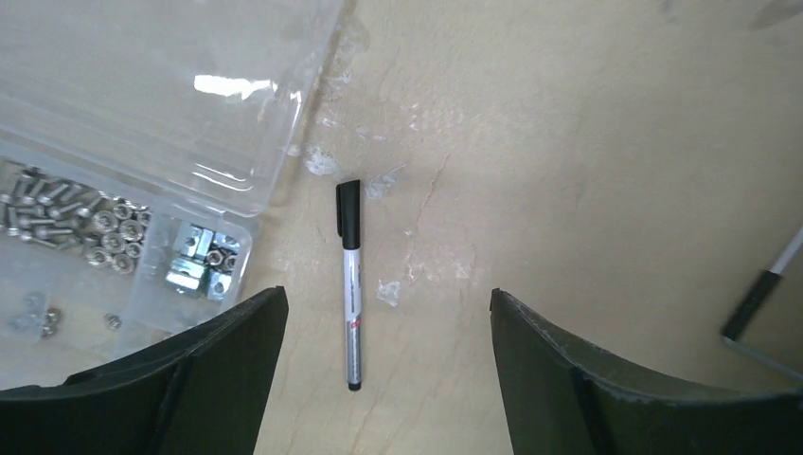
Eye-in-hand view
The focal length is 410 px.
Looking down the gripper's axis, how far ahead of the tips is the marker @ column 351, row 285?
Answer: 6.2 centimetres.
How far left or right should I steer the arm to line up with the marker @ column 351, row 285?
Answer: 2.6 centimetres to the left to line up with the marker @ column 351, row 285.
